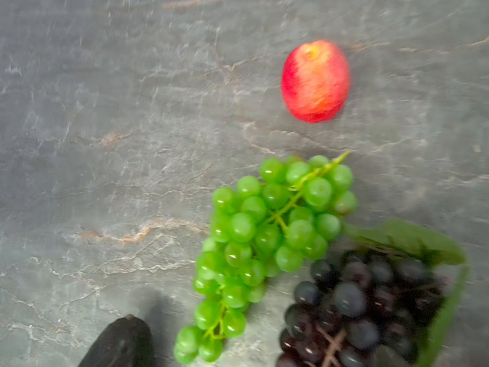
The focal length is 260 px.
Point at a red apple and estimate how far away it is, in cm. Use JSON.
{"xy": [316, 67], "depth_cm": 19.8}
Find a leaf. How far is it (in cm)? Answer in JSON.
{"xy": [428, 344], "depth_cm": 14.7}
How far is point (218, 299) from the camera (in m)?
0.207
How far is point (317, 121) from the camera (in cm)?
22.5
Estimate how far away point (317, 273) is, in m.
0.192
